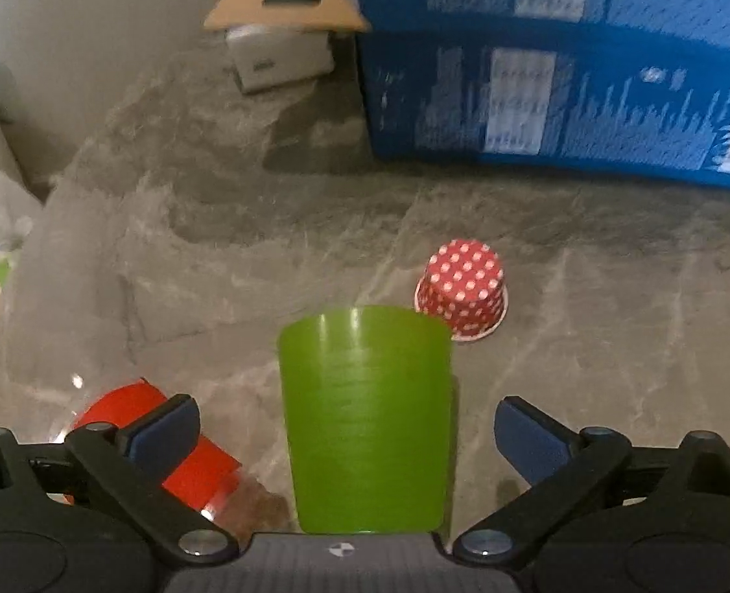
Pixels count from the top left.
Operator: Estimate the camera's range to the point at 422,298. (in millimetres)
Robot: About 246 mm
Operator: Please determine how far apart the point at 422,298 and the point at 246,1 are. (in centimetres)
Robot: About 20.9 cm
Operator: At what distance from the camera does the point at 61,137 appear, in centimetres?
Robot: About 59.7 cm
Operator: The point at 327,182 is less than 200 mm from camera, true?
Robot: No
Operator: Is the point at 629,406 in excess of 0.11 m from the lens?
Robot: Yes
